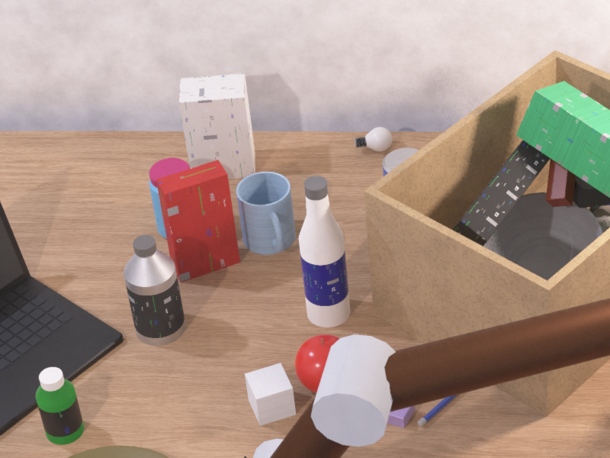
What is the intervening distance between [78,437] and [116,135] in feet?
2.130

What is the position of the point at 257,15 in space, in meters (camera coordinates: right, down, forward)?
(-0.073, -0.327, 2.539)

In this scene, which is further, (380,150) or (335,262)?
(380,150)

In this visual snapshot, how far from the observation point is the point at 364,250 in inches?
94.03

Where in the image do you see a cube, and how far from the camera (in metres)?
[270,394], 2.118 metres

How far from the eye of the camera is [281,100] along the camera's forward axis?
263.9 centimetres

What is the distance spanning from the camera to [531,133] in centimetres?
220.3

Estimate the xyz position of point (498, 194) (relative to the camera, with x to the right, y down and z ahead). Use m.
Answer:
(0.255, -0.046, 2.185)

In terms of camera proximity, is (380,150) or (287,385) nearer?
(287,385)

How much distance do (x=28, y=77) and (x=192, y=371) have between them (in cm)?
68.2

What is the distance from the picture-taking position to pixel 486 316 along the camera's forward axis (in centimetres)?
209.5

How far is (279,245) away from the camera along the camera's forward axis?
2345 mm

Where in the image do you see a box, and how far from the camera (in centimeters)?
(502, 194), 218.7 centimeters

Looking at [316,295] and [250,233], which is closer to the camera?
[316,295]

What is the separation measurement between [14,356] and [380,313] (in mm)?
504

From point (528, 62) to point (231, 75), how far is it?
45.7 cm

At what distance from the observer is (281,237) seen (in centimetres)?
233.7

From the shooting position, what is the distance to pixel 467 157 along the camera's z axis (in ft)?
7.457

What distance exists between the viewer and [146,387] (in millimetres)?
2216
